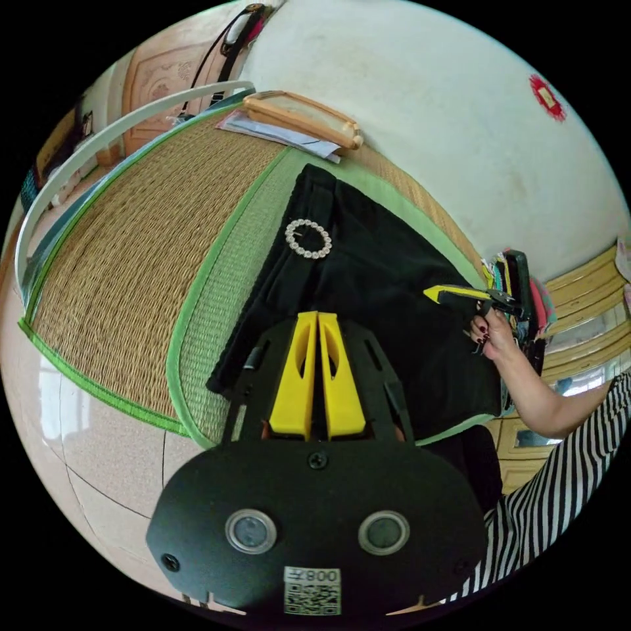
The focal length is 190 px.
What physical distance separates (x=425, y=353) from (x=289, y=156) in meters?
0.51

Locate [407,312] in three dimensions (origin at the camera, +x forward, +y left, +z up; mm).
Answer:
(302, -158, 16)

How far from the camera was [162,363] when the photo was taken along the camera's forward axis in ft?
0.49

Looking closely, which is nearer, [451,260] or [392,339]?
[392,339]

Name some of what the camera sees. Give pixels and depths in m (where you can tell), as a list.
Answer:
- white rail (98, 138)
- round rhinestone buckle (308, 238): 0.254 m
- tiled floor (85, 453)
- green-edged straw mat (131, 263)
- black long pants (368, 289): 0.278 m

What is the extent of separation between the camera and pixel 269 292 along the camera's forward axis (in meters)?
0.21

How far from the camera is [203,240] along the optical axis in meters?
0.20

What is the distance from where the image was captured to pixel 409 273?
349 mm

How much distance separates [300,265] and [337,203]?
0.16m

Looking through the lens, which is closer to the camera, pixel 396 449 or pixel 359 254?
pixel 396 449

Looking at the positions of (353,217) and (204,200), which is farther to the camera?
(353,217)

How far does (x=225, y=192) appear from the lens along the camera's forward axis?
228 millimetres

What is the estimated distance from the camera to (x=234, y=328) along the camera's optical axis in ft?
0.62

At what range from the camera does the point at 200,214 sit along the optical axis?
0.20m

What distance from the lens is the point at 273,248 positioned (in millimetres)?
233

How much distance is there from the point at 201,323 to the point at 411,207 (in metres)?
0.68

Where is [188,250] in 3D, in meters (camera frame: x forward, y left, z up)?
(0.187, 0.160, 0.088)

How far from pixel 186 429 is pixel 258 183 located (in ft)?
1.22
